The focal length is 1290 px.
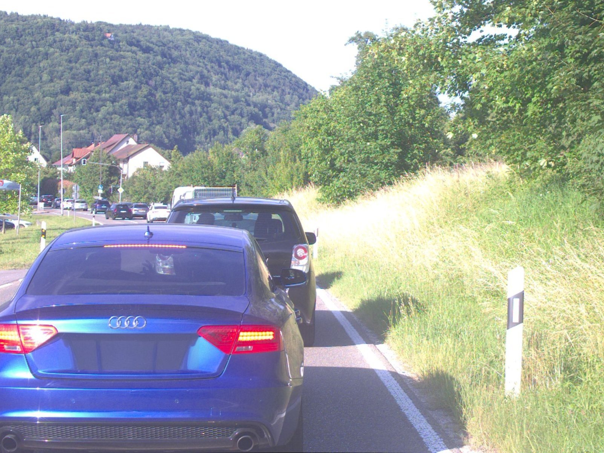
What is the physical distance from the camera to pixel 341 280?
83.2ft

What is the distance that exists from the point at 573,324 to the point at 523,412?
4.11 meters

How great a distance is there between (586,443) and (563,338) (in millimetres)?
4873

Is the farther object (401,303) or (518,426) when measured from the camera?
(401,303)

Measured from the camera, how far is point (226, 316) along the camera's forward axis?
6564 mm

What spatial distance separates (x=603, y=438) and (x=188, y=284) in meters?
2.77

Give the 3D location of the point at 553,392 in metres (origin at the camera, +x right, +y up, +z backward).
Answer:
(1.84, -1.21, -9.49)

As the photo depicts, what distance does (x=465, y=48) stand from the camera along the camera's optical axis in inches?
1069

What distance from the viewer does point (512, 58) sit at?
23.4 metres

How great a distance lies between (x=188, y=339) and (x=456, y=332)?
7.82m

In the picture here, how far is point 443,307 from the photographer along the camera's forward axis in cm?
1624

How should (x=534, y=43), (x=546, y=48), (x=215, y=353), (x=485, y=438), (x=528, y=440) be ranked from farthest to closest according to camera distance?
(x=534, y=43), (x=546, y=48), (x=485, y=438), (x=528, y=440), (x=215, y=353)

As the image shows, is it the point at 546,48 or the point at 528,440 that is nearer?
the point at 528,440

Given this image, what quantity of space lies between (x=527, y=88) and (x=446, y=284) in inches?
233

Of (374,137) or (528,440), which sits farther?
(374,137)

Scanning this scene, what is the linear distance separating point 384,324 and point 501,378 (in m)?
5.55

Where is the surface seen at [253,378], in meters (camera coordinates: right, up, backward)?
(-0.24, -0.76, -6.53)

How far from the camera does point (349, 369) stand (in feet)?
40.1

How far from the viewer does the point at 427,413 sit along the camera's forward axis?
962cm

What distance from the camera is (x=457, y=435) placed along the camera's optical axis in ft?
29.2

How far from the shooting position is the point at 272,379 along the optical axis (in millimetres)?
6556

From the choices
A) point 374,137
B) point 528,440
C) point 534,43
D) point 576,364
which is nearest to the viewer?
point 528,440

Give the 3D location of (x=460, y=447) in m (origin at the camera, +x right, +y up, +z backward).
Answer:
(1.02, -1.41, -8.29)
